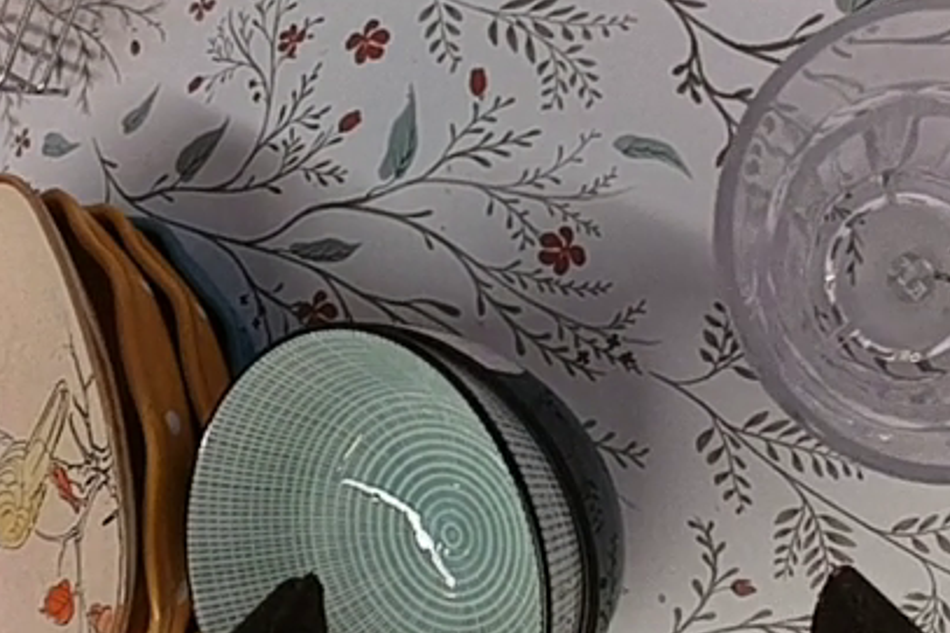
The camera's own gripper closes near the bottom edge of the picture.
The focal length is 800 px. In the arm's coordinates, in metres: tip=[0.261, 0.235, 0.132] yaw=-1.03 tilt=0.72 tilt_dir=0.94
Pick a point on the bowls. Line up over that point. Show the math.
Bowls: at (402, 552)
Where the gripper would land: (710, 483)
Gap right in the image ≈ -0.074 m
Gap up in the image ≈ -0.015 m
Image right, in the arm's axes = (cos(yaw), sin(yaw)) = (cos(-1.03), sin(-1.03)) = (0.515, -0.857)
Image up, in the arm's axes = (-sin(yaw), cos(yaw)) = (0.857, 0.515)
Move = gap right * image right + gap up * image up = -0.074 * (0.515, -0.857) + (-0.015) * (0.857, 0.515) = (-0.051, 0.056) m
New position = tip + move = (0.261, 0.235) + (-0.051, 0.056) = (0.210, 0.291) m
Distance to move = sqrt((-0.051)^2 + 0.056^2) = 0.076 m
Lined up before the move (within 0.02 m)? 0.076 >= 0.02, so no
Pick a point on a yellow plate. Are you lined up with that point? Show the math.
Yellow plate: at (157, 400)
Where the gripper would land: (710, 483)
Gap right in the image ≈ -0.134 m
Gap up in the image ≈ 0.023 m
Image right, in the arm's axes = (cos(yaw), sin(yaw)) = (cos(-1.03), sin(-1.03)) = (0.515, -0.857)
Image up, in the arm's axes = (-sin(yaw), cos(yaw)) = (0.857, 0.515)
Move = gap right * image right + gap up * image up = -0.134 * (0.515, -0.857) + 0.023 * (0.857, 0.515) = (-0.049, 0.127) m
New position = tip + move = (0.261, 0.235) + (-0.049, 0.127) = (0.212, 0.362) m
Distance to move = sqrt((-0.049)^2 + 0.127^2) = 0.136 m
Lined up (within 0.02 m)? 0.136 >= 0.02, so no
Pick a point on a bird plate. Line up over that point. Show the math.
Bird plate: at (5, 447)
Where the gripper would land: (710, 483)
Gap right in the image ≈ -0.233 m
Gap up in the image ≈ 0.001 m
Image right, in the arm's axes = (cos(yaw), sin(yaw)) = (cos(-1.03), sin(-1.03)) = (0.515, -0.857)
Image up, in the arm's axes = (-sin(yaw), cos(yaw)) = (0.857, 0.515)
Move = gap right * image right + gap up * image up = -0.233 * (0.515, -0.857) + 0.001 * (0.857, 0.515) = (-0.119, 0.200) m
New position = tip + move = (0.261, 0.235) + (-0.119, 0.200) = (0.142, 0.435) m
Distance to move = sqrt((-0.119)^2 + 0.200^2) = 0.233 m
Lined up before the move (within 0.02 m)? 0.233 >= 0.02, so no
